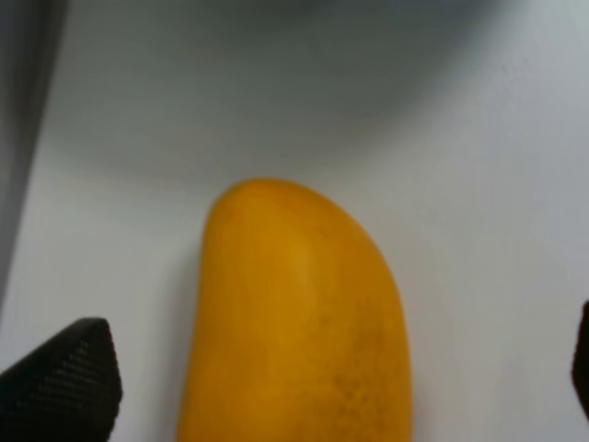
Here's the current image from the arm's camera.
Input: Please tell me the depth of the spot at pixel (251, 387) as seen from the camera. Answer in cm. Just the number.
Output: 11.8
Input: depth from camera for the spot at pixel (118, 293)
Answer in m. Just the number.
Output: 0.165
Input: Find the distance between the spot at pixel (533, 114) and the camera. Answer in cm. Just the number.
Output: 15.4
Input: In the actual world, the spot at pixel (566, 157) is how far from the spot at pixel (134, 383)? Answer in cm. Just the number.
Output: 13.5
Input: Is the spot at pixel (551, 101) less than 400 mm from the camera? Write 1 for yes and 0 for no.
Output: 1
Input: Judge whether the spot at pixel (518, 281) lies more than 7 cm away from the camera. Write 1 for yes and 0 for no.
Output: 1
